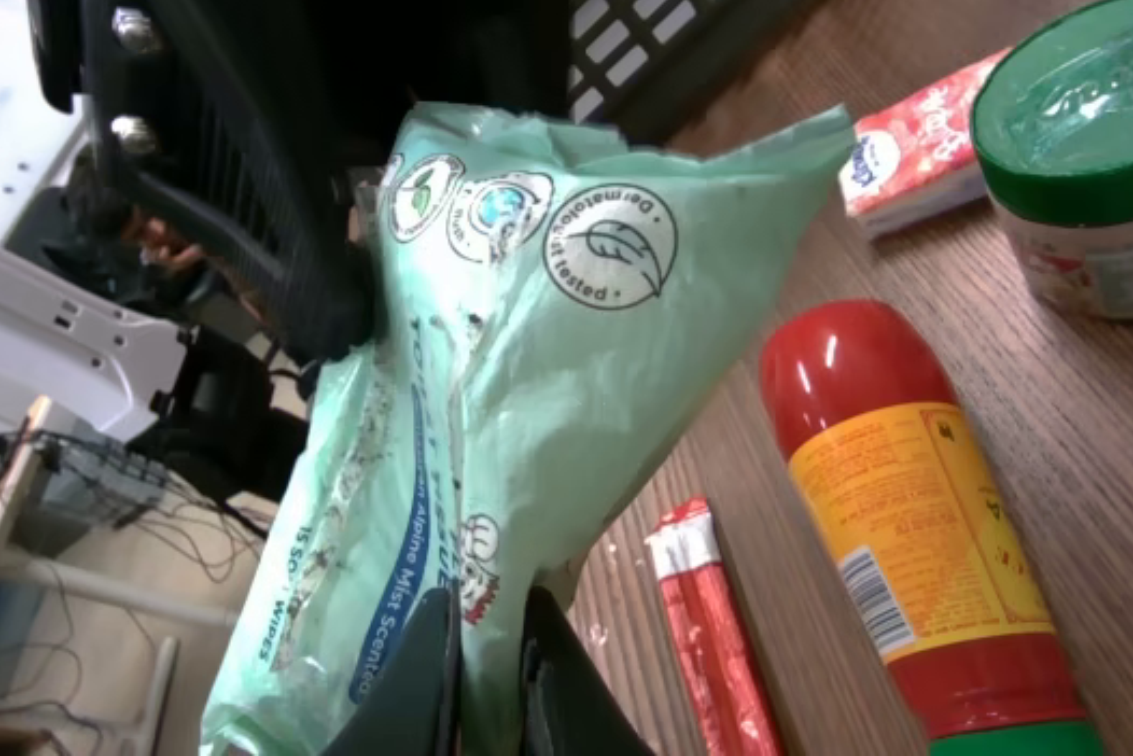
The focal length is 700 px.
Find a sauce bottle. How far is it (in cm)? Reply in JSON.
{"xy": [910, 541], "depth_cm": 20.6}
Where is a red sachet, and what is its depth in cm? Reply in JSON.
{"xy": [703, 625], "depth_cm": 28.2}
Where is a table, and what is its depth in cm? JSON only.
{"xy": [1103, 434], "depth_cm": 22.7}
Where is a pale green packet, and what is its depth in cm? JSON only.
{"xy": [500, 345], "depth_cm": 7.6}
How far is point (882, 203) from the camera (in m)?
0.299
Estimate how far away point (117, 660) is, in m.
2.463
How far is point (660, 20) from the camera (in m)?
0.421
